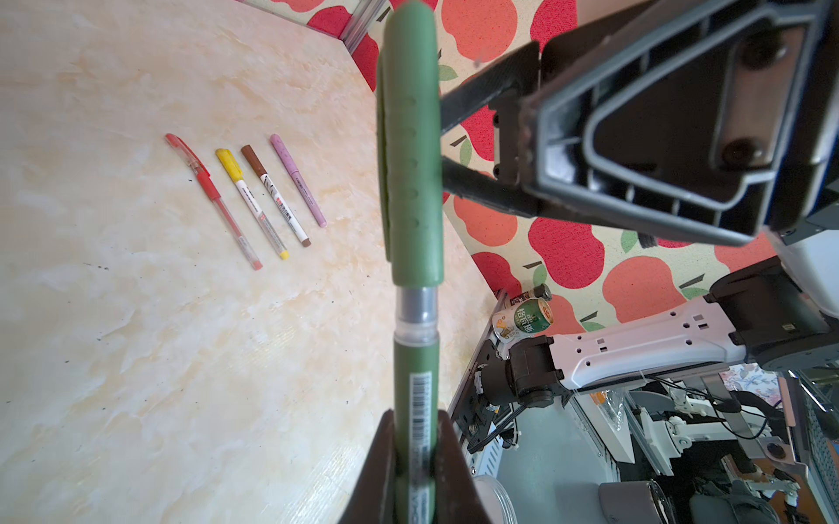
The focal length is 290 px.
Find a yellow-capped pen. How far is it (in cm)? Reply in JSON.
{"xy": [231, 166], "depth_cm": 34.3}
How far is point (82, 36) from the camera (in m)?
0.295
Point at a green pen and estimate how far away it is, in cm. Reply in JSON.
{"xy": [406, 93], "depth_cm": 6.2}
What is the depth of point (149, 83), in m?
0.324
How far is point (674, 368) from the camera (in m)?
0.357
